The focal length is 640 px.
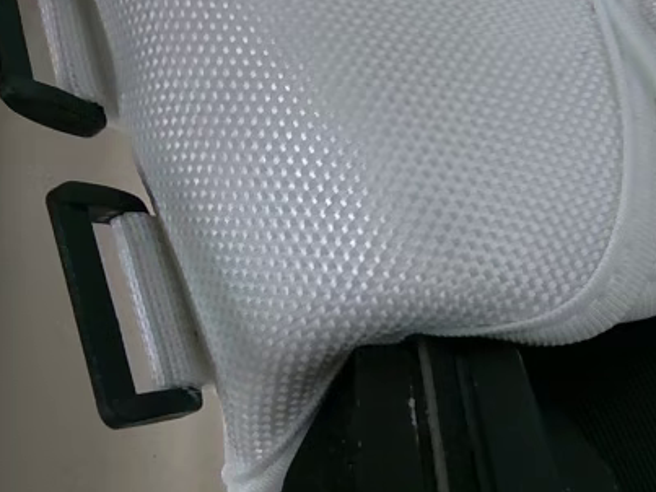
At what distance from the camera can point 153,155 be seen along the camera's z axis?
0.099 metres

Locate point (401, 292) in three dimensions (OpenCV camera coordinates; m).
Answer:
(0.008, 0.005, 0.071)

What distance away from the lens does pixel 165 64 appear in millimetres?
96

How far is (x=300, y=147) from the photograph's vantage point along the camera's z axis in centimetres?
8.1

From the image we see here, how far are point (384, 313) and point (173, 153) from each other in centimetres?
4.2

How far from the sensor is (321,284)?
7.5 centimetres

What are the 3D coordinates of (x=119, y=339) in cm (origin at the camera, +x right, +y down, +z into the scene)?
(-2.9, 1.3, 9.1)

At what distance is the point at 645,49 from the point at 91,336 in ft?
0.290

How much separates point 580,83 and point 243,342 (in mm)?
56

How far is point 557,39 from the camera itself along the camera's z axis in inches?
3.54

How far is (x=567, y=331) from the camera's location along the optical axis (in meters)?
0.079

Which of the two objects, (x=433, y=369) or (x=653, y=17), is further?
(x=653, y=17)

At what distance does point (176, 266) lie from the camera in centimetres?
10.0

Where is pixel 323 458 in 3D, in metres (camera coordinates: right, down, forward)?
(-0.001, 0.022, 0.067)

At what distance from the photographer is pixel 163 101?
3.79 inches

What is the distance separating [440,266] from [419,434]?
0.019 metres

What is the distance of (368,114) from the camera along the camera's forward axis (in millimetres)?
80

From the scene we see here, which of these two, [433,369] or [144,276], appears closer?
[433,369]

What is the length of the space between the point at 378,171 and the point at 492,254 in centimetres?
1.7

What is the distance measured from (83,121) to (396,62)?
0.054 metres
